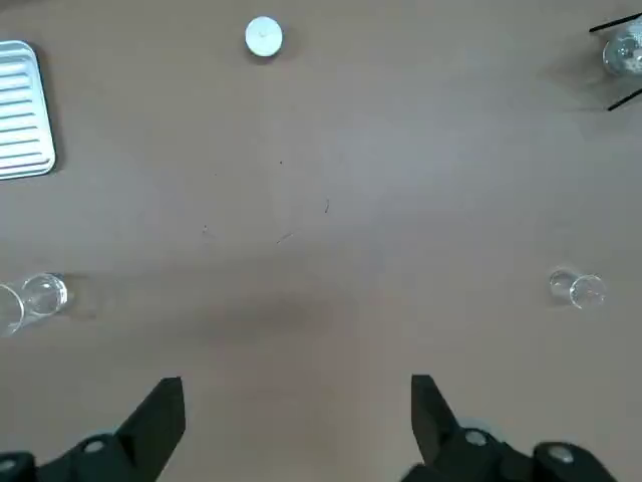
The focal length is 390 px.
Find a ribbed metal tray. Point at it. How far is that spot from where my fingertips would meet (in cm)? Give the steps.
Where the fingertips would meet: at (300, 378), depth ≈ 15.6 cm
Ribbed metal tray: at (27, 155), depth ≈ 60.4 cm
Forward = object depth − fingertip depth = 60.4 − 15.6 = 44.8 cm
Right of the fingertips ≈ -45.3 cm
Down from the fingertips ≈ -19.2 cm
Total distance = √(forward² + right² + down²) = √(44.8² + (-45.3)² + (-19.2)²) = 66.5 cm
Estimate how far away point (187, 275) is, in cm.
62.4
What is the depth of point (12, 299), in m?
0.618
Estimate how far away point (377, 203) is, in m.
0.602
